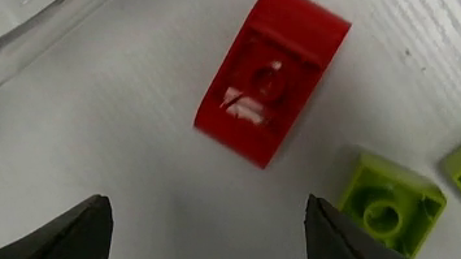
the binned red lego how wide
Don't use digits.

Three centimetres

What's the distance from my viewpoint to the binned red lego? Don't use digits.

Seventeen centimetres

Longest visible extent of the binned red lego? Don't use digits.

Six centimetres

